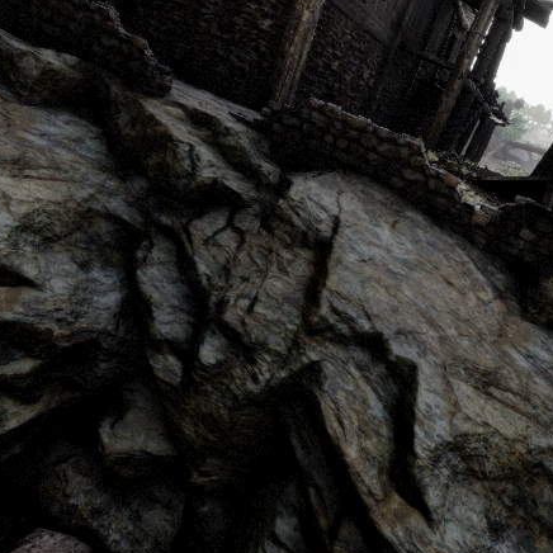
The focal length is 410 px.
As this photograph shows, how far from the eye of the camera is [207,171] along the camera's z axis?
553 cm

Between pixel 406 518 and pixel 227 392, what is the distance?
2.09 metres

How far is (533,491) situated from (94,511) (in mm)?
4656

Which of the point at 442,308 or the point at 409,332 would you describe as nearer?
the point at 409,332

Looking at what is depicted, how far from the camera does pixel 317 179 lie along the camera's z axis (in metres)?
5.46

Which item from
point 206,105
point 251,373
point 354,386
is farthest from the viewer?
point 206,105

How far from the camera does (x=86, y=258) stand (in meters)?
5.14

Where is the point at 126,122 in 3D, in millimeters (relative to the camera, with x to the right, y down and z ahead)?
(-2097, -2169, 5726)

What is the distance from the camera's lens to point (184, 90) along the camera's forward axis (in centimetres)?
695

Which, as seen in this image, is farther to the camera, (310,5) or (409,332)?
(310,5)

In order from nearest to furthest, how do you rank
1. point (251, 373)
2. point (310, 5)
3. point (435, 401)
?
point (435, 401)
point (251, 373)
point (310, 5)

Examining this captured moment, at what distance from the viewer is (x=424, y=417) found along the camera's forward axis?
12.2ft

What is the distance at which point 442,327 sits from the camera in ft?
14.3

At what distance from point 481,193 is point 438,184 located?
12.5 feet

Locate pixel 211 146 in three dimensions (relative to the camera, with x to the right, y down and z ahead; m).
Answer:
(-0.93, -1.88, 5.82)

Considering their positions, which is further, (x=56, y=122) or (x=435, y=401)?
(x=56, y=122)

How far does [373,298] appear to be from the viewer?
14.5 ft

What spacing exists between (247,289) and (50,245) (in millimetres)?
2301

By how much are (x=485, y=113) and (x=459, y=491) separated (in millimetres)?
16773

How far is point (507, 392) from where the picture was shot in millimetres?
4033

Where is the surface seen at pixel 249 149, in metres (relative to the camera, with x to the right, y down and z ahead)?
(-0.38, -1.84, 5.80)

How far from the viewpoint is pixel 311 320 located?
14.2ft

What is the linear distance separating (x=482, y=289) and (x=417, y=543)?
2830 millimetres
